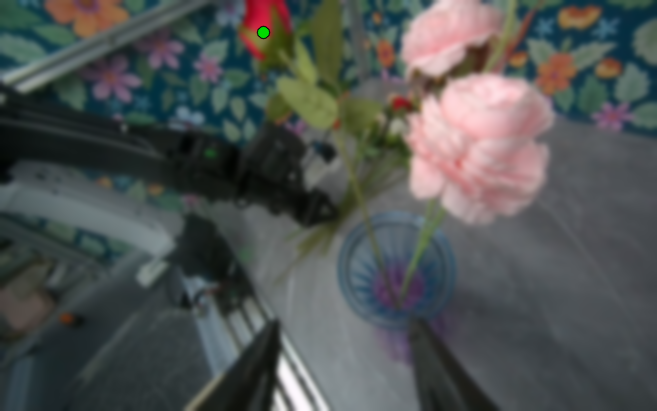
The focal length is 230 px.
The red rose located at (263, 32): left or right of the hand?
Left, that's it.
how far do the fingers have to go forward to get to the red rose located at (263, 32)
Around 21.0 cm to go.
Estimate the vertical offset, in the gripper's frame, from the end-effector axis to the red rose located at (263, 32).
It's 12.3 cm up.
